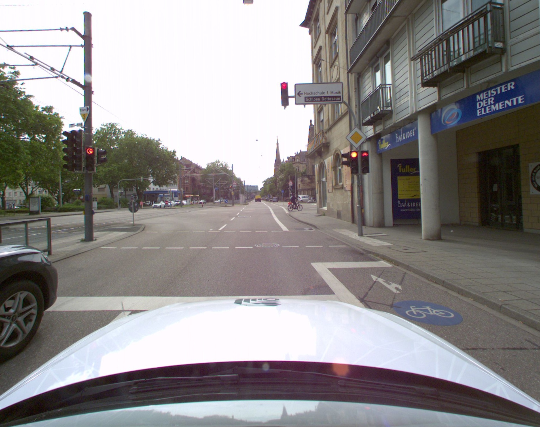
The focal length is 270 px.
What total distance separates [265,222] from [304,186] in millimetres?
56523

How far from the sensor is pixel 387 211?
12.6 meters

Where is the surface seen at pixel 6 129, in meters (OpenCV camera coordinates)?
(-26.89, -8.41, 25.79)

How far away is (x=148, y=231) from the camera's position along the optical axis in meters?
12.0

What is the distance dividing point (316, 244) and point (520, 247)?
16.1 feet

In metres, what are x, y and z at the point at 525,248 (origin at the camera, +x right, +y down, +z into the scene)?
(6.01, 0.80, 6.99)

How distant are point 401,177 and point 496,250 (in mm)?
6296

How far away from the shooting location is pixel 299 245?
8.43m

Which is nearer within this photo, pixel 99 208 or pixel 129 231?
pixel 129 231

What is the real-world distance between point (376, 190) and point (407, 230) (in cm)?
218

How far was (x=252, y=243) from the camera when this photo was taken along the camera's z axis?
9.01 m

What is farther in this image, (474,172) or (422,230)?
(474,172)

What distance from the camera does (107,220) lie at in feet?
64.6

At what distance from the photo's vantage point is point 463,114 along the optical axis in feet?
23.7

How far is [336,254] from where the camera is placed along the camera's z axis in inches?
282

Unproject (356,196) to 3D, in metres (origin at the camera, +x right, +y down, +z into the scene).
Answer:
(4.05, -0.81, 13.42)

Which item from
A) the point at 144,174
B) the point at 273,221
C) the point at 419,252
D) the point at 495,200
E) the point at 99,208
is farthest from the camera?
the point at 144,174

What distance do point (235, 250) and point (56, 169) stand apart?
41.2 m

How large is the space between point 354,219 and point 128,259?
34.3 feet

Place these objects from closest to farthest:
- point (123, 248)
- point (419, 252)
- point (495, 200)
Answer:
1. point (419, 252)
2. point (123, 248)
3. point (495, 200)

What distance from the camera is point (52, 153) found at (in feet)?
121

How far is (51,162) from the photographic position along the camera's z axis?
3535cm
